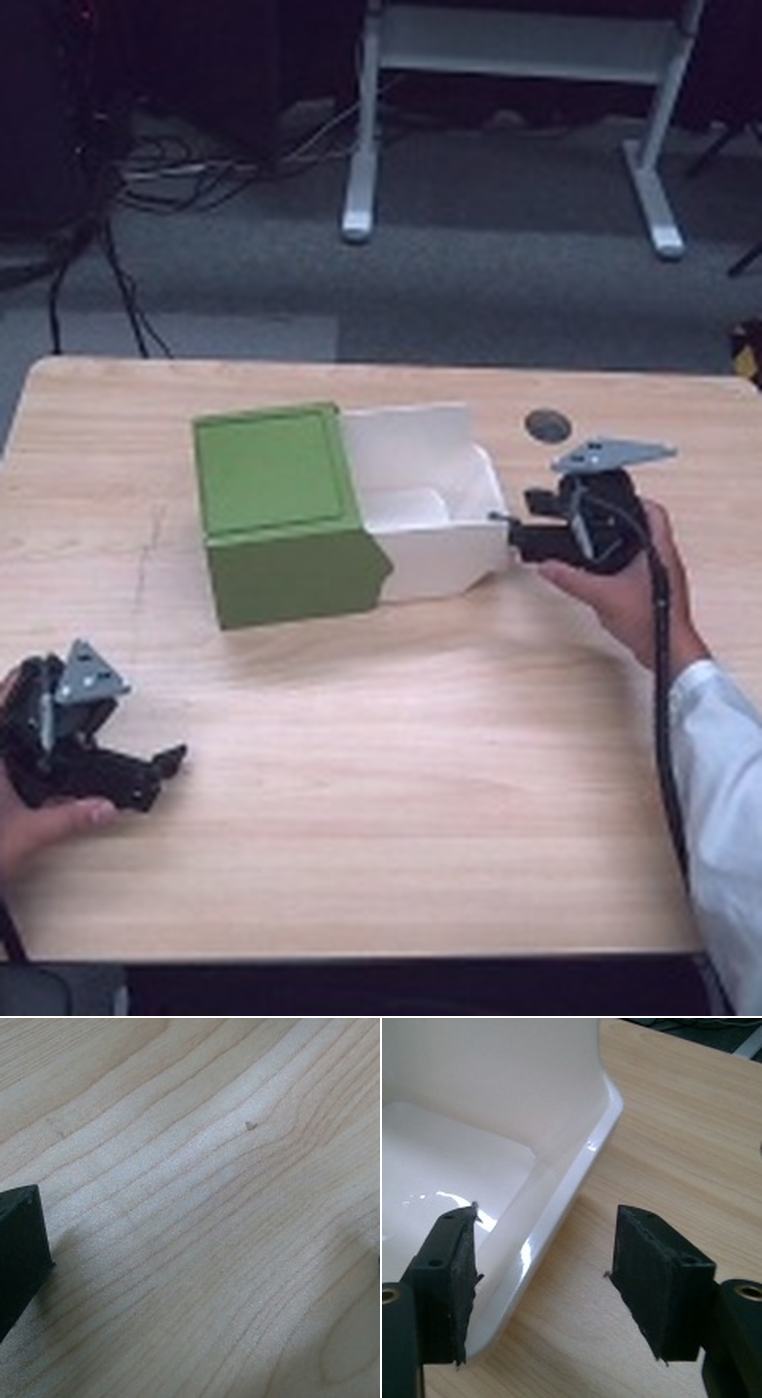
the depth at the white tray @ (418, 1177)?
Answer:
188 mm
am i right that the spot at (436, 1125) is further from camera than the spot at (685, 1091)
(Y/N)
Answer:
N
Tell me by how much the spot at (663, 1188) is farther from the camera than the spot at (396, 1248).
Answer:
41 mm
